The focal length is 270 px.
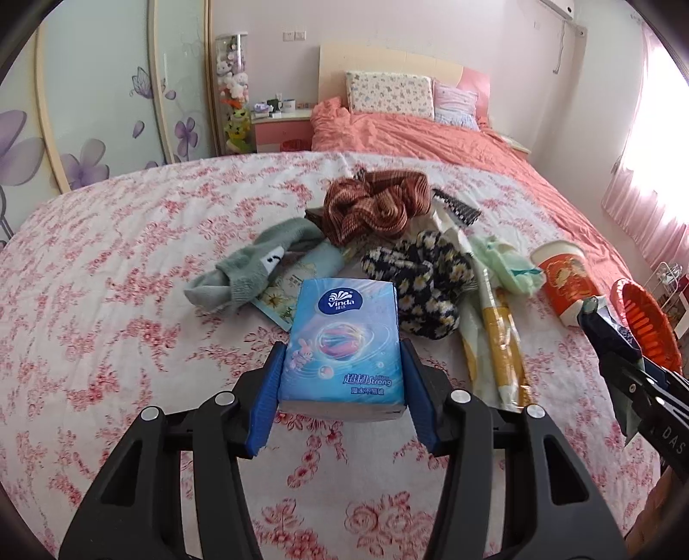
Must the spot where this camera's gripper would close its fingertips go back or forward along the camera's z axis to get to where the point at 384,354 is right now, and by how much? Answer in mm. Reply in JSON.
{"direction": "back", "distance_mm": 24}

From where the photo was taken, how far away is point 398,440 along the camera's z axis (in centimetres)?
12.5

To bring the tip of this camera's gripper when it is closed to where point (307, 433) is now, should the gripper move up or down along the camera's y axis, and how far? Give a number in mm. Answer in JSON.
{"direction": "down", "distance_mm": 47}

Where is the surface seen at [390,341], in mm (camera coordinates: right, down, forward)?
(20, 26, 111)

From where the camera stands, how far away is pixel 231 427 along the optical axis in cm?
6.3

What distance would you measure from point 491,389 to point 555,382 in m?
0.083

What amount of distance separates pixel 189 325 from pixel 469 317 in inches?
7.61

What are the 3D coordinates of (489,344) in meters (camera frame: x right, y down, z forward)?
(0.090, 0.040, 0.144)

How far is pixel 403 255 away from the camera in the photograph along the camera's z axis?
0.166m

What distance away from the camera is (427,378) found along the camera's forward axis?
3.33 inches

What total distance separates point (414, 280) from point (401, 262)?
0.015m

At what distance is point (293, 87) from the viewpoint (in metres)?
1.667

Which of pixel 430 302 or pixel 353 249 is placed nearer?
pixel 430 302

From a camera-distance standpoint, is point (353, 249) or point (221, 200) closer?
point (353, 249)

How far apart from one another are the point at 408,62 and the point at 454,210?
2111 millimetres

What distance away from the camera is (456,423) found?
0.064m

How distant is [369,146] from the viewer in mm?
1123

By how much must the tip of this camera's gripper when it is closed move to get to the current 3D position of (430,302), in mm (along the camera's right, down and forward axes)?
(51, -22, 17)

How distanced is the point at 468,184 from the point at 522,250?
0.151 meters

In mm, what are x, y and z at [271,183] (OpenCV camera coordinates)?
(-89, -120, 305)

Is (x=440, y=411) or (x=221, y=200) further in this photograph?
(x=221, y=200)

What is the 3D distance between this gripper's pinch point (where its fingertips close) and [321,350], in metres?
0.026

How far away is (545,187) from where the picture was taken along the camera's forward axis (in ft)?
3.747

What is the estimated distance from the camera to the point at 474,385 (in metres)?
0.137

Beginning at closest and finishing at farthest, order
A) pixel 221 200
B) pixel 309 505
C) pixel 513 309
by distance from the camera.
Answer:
pixel 309 505, pixel 513 309, pixel 221 200

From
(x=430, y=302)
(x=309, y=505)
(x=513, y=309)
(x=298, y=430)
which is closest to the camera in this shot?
(x=309, y=505)

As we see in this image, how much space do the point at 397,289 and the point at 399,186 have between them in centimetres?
9.7
